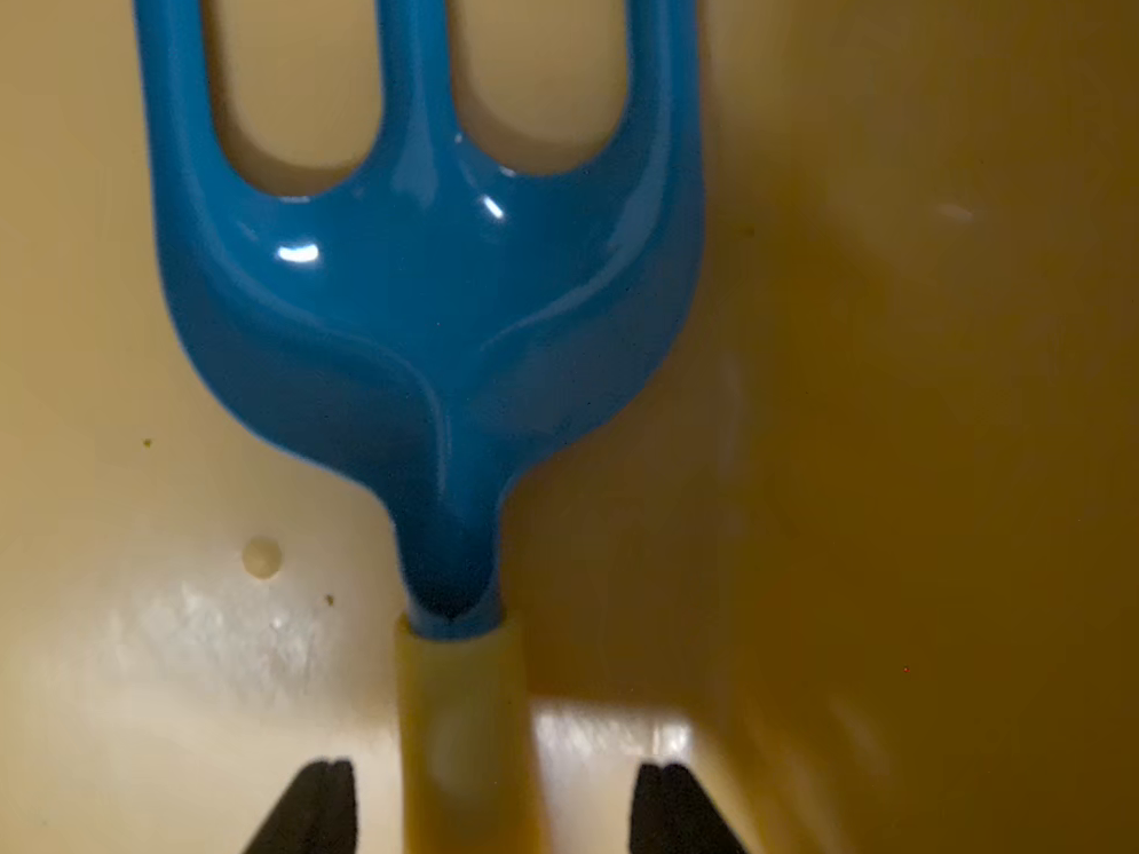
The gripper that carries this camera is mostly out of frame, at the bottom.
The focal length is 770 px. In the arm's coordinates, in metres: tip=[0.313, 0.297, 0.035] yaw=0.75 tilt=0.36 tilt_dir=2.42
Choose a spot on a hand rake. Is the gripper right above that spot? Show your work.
Hand rake: at (429, 289)
Going straight down, the gripper lands at: (509, 797)
Error right in the image ≈ -0.011 m
Error up in the image ≈ 0.060 m
Image right, in the arm's axes = (cos(yaw), sin(yaw)) = (cos(0.75), sin(0.75)) = (0.732, 0.682)
Image up, in the arm's axes = (-sin(yaw), cos(yaw)) = (-0.682, 0.732)
Move = error right * image right + error up * image up = -0.011 * (0.732, 0.682) + 0.060 * (-0.682, 0.732) = (-0.049, 0.036) m
Goal = tip + move = (0.313, 0.297) + (-0.049, 0.036) = (0.264, 0.333) m
Length of the move = sqrt((-0.049)^2 + 0.036^2) = 0.061 m
Lined up (within 0.02 m)? 0.061 >= 0.02, so no
